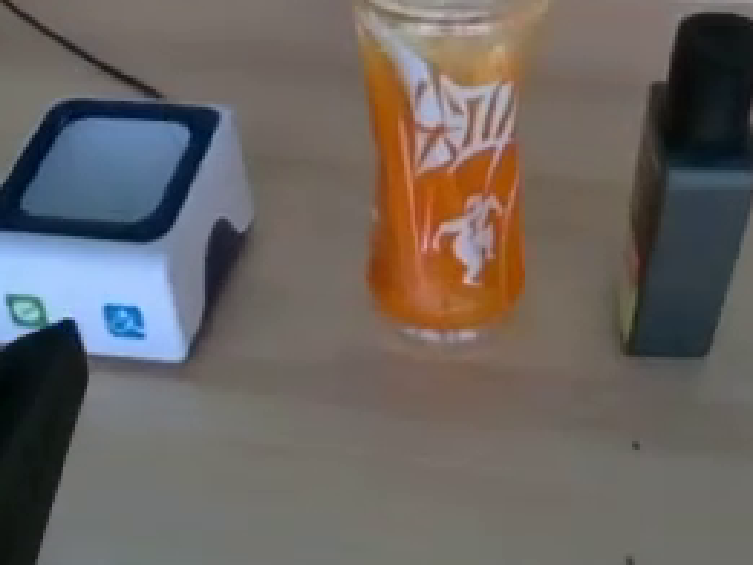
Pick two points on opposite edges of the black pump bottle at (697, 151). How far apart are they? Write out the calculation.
True size ≈ 14.0 cm
Endpoints: (681, 356), (709, 12)
Apparent size = sqrt((709 - 681)^2 + (356 - 12)^2) = 345 px
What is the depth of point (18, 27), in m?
0.649
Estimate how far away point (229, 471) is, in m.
0.380
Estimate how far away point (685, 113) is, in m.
0.335
